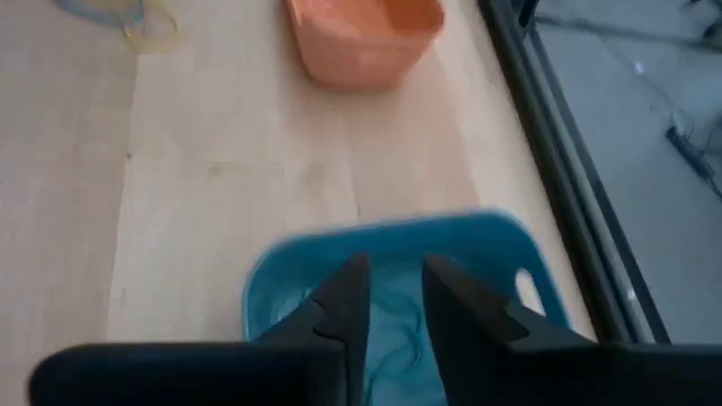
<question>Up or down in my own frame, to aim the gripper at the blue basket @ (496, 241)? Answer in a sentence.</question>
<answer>The gripper should go down.</answer>
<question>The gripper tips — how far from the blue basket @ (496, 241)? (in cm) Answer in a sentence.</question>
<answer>It measures 11.7 cm.</answer>
